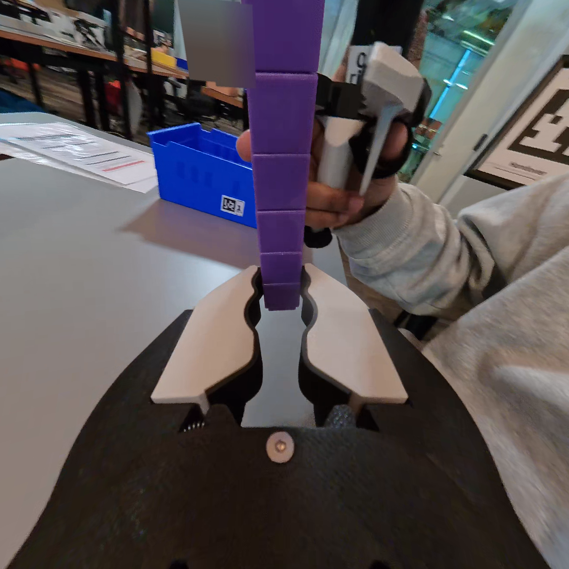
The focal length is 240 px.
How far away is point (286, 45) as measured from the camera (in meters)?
0.061

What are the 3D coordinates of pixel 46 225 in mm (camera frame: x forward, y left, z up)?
(297, 296, 73)

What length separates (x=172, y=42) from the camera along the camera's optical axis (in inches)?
148.17

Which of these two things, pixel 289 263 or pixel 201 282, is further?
pixel 201 282

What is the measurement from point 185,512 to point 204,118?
4412mm

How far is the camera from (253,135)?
0.074m

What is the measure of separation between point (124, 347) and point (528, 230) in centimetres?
44.5

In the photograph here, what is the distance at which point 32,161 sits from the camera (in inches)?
15.57

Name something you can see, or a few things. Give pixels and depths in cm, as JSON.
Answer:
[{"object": "purple block stick", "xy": [284, 172], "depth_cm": 8.3}]

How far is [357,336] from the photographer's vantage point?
8.2cm

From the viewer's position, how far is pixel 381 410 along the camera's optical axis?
2.39 inches

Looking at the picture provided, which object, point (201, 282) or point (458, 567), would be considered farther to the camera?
point (201, 282)

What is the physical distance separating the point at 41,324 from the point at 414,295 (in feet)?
1.321

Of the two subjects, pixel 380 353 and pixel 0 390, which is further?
pixel 0 390

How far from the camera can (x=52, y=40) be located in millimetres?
1579

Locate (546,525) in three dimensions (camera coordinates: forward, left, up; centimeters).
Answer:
(17.5, -19.2, -17.7)

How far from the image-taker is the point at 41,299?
22.2cm

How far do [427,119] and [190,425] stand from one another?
5.742 m
